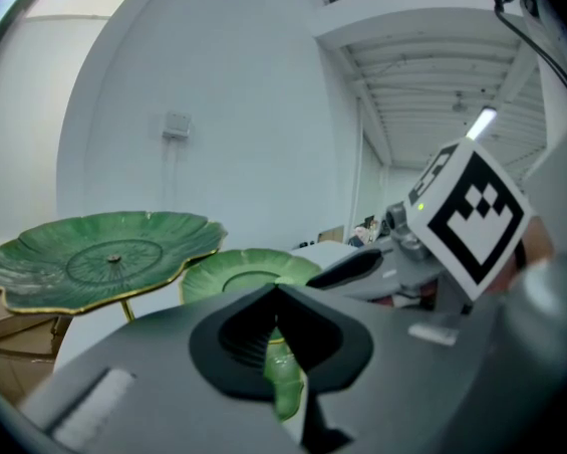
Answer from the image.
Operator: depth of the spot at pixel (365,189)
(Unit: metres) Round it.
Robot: Seen from the camera, the spot at pixel (365,189) lies at a depth of 3.07 metres.
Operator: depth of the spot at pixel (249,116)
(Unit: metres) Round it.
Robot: Seen from the camera, the spot at pixel (249,116) lies at a depth of 0.54 metres.
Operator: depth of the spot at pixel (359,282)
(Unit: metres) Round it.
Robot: Seen from the camera, the spot at pixel (359,282) lies at a depth of 0.11 metres.
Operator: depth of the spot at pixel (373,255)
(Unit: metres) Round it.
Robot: Seen from the camera, the spot at pixel (373,255) lies at a depth of 0.14 metres.
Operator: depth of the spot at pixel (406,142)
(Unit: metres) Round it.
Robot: Seen from the camera, the spot at pixel (406,142) lies at a depth of 2.83 metres.
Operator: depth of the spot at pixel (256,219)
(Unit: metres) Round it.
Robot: Seen from the camera, the spot at pixel (256,219) lies at a depth of 0.72 metres.
